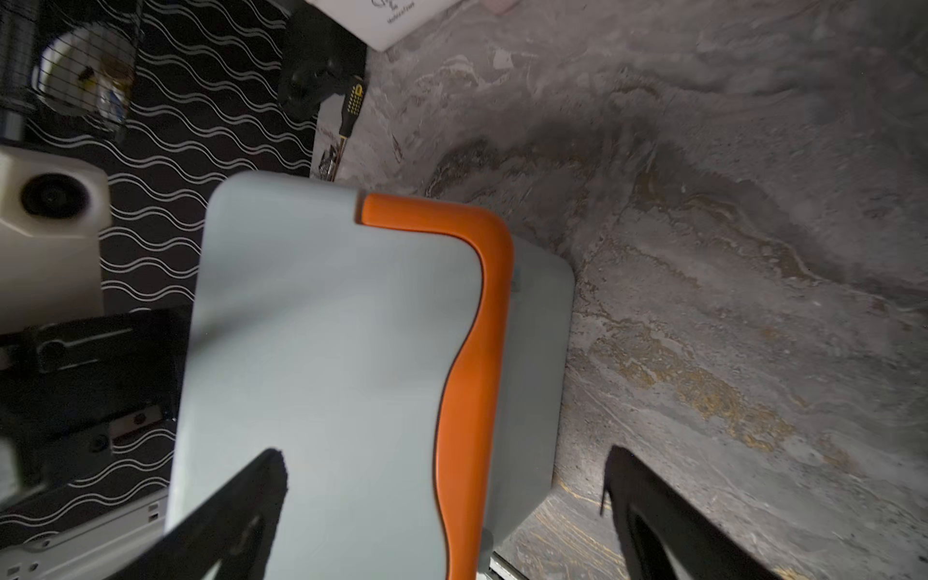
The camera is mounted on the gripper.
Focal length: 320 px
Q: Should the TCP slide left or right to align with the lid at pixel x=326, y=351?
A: left
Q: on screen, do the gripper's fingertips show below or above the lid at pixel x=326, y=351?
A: below
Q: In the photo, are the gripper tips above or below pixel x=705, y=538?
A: above
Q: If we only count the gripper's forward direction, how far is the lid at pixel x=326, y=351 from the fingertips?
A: 6.1 centimetres
